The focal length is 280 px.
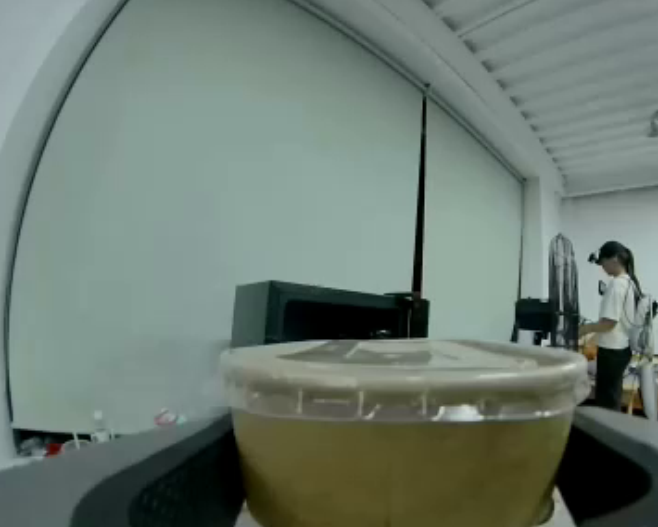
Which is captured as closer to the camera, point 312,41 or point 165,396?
point 165,396

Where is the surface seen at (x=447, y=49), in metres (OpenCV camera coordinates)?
(0.742, -1.519, 1.568)

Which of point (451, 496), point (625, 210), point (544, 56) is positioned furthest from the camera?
point (625, 210)

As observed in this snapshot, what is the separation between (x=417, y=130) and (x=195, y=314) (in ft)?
5.390

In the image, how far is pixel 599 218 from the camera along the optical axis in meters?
2.498

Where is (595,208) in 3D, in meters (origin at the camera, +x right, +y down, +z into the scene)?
(3.369, -0.780, 2.552)

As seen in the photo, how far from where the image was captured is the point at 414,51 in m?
1.525

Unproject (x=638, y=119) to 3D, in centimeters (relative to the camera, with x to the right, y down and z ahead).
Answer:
(275.1, -144.2, 144.6)

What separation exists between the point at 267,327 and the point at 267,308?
0.036 metres

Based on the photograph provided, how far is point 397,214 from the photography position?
60.20 inches

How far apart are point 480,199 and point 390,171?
1043 mm

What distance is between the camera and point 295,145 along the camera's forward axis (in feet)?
4.074

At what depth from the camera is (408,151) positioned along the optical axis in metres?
1.619

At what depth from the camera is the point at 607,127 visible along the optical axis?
1.737 meters

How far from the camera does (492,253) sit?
6.817 ft

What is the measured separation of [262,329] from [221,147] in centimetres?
83.3

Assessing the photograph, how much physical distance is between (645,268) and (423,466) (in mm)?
4046

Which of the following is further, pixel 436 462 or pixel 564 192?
pixel 564 192

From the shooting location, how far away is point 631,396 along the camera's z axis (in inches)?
50.46

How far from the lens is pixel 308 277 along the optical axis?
1.227 m

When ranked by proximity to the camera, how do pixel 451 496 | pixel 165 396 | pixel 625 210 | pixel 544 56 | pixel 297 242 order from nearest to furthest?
pixel 451 496
pixel 165 396
pixel 297 242
pixel 544 56
pixel 625 210

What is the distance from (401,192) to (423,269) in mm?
479

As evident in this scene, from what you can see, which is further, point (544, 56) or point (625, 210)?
point (625, 210)
